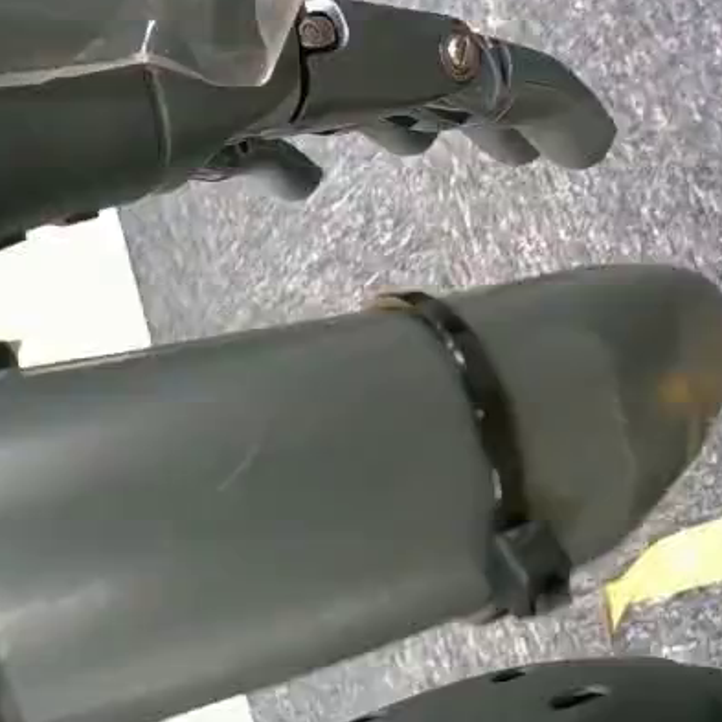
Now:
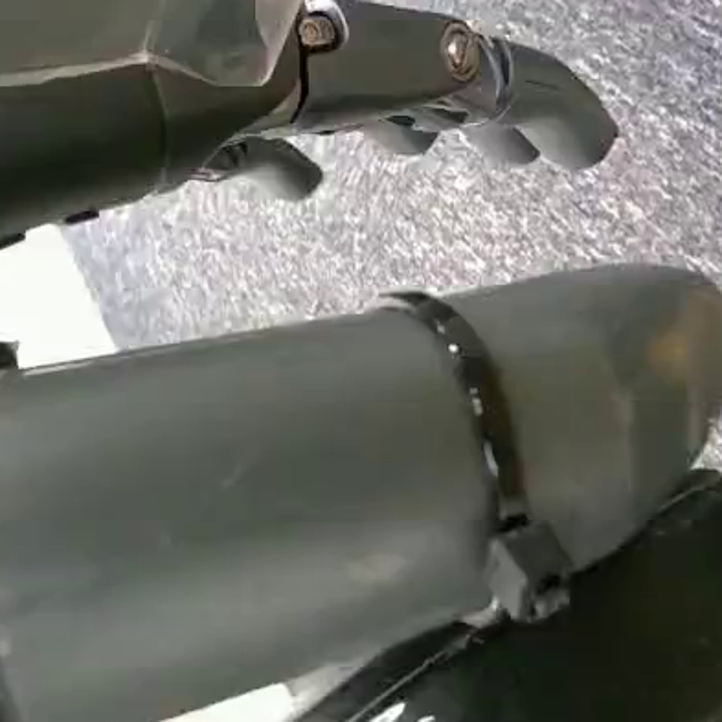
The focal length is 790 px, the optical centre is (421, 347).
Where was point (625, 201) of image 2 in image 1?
[655, 105]
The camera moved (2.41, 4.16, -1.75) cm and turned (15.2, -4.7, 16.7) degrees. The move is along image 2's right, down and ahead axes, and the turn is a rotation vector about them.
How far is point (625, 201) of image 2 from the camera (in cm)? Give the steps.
Match in image 1: (655, 105)
Lens distortion: small
With the camera's turn undone = (655, 105) rotated by (-15.2, 4.7, -16.7) degrees = (664, 252)
Shift in y = 252 - 201 = 51 px
Pixels from centre = 252 - 347 = -95 px
Depth = (focal length · move down - pixels from centre · move ahead) / shift = (790 · 4.16 - (-95) · (-1.75)) / 51 = (3286.4 - 166.25) / 51 = 3120.15 / 51 = 61.2 cm
